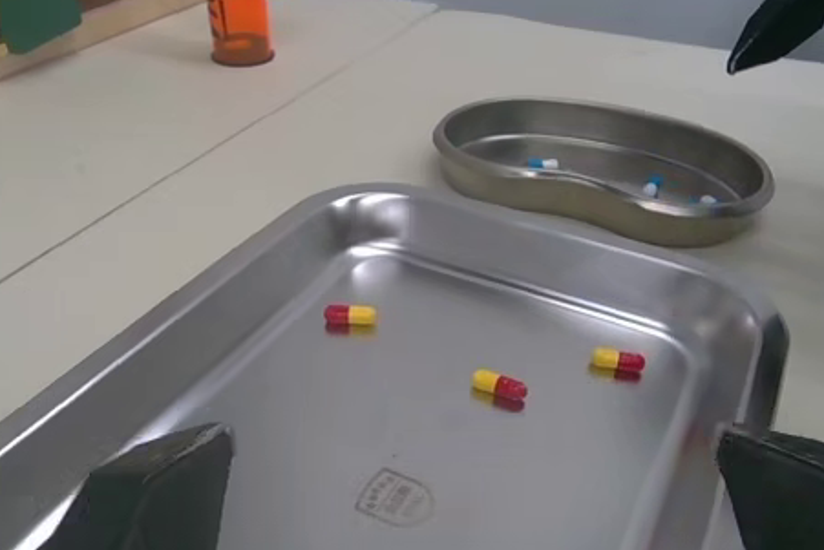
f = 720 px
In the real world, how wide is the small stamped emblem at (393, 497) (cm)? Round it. The small stamped emblem at (393, 497): about 2cm.
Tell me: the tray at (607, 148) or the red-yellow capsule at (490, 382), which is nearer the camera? The red-yellow capsule, by the look of it.
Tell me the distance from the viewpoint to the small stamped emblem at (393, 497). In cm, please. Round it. The small stamped emblem at (393, 497) sits about 23cm away.
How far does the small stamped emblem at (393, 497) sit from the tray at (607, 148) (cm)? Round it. Roughly 29cm.
